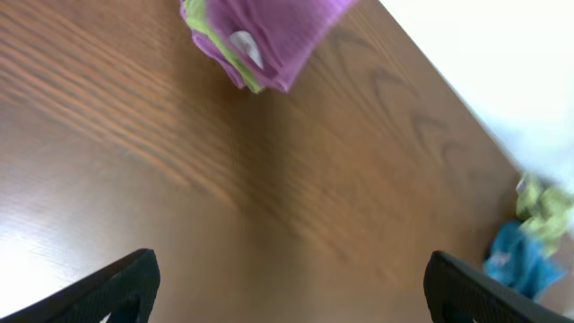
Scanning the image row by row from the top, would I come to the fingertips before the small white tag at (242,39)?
No.

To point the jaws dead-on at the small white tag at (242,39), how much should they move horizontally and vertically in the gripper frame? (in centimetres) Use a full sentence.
The alignment correction needed for the small white tag at (242,39) in the tool frame is 3.9 cm to the left and 5.7 cm up.

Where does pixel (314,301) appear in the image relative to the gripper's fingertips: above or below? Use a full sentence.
In the image, pixel (314,301) is below the gripper's fingertips.

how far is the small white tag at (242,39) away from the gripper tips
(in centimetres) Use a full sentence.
The distance from the fingertips to the small white tag at (242,39) is 20.5 cm.

